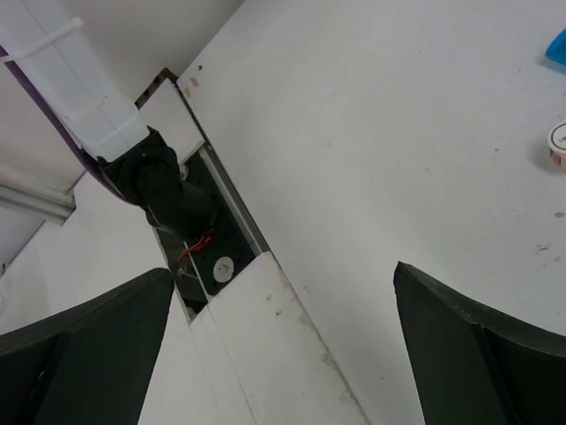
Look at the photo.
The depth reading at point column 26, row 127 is 63 cm.
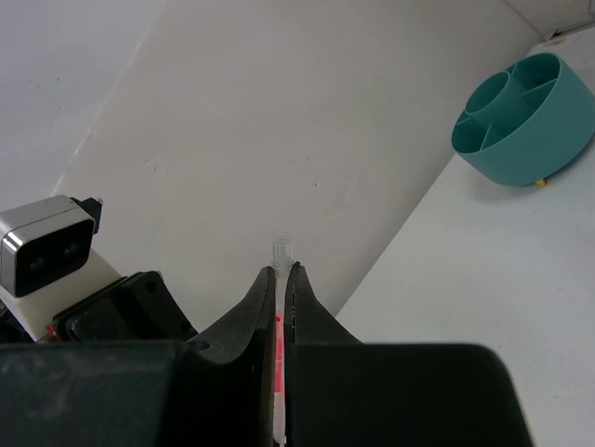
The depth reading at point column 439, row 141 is 69 cm.
